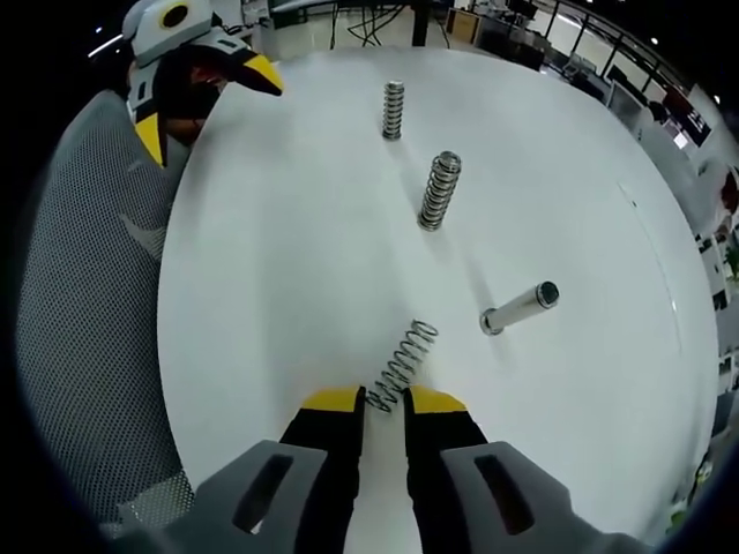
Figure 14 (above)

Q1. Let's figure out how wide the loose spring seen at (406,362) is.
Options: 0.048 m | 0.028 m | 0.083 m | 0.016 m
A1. 0.016 m

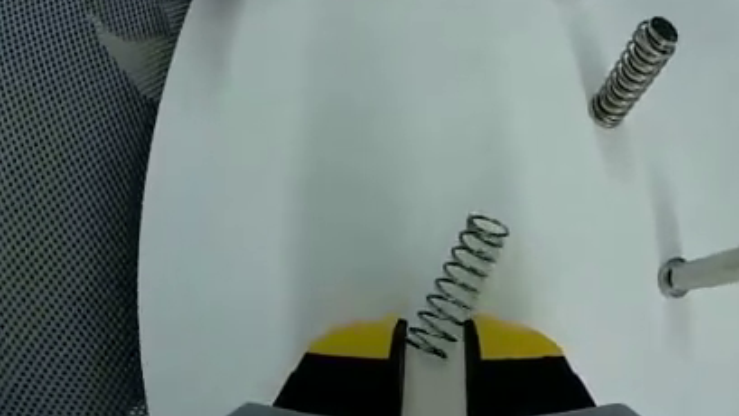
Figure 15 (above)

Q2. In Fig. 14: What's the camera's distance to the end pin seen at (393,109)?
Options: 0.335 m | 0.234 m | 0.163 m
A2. 0.163 m

